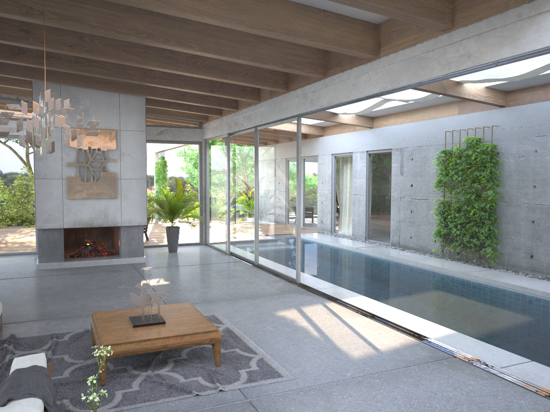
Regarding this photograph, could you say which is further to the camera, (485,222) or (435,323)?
(485,222)

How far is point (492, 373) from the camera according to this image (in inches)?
166

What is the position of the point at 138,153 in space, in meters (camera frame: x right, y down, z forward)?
(-2.75, -1.07, 9.61)

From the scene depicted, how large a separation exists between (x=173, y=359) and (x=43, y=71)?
20.3 ft

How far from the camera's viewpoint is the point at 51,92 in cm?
891

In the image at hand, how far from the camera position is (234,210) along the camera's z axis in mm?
10595

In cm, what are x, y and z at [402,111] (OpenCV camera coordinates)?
(314, -233, 1172)

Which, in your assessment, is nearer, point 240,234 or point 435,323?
point 435,323

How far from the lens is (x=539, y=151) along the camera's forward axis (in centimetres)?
835

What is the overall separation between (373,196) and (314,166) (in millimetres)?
3407

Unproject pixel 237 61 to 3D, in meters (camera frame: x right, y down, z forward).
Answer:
(-0.49, -1.87, 6.14)

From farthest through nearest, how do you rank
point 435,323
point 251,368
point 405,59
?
point 435,323
point 405,59
point 251,368

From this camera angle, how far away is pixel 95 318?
4647 millimetres

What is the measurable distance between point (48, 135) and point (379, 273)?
6655 millimetres

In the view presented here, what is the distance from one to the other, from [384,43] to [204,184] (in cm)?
772

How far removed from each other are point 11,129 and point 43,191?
5552 millimetres

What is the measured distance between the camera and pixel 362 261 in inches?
406

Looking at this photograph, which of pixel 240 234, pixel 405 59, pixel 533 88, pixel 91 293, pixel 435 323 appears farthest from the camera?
pixel 240 234

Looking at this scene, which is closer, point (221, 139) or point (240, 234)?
point (240, 234)

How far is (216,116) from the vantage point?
10.8 metres

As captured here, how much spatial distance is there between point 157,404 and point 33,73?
22.4 feet

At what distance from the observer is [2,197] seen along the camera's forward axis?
1054 cm

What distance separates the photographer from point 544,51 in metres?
3.74
